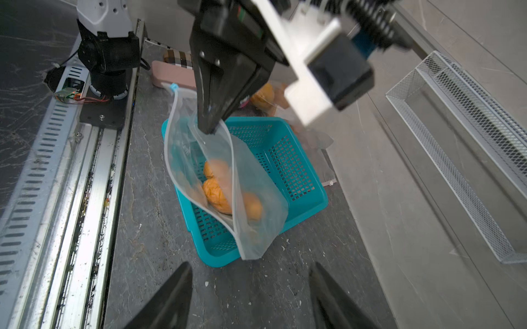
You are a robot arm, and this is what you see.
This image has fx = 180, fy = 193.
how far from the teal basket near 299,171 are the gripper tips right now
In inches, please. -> 17.1 inches
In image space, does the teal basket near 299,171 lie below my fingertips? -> no
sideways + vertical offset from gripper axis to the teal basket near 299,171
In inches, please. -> right: 4.8 inches and down: 6.1 inches
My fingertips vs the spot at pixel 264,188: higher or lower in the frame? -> lower
